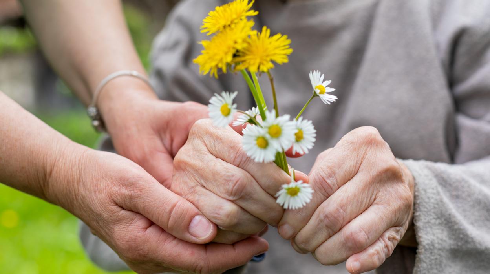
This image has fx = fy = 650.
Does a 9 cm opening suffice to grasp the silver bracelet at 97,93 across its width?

Yes.

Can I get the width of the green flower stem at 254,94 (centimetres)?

0.4 cm.

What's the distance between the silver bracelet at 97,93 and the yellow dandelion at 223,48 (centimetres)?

27.1 cm.

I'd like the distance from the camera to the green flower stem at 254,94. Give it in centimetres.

45.0 cm.

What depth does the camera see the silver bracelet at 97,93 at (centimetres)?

65.1 cm.

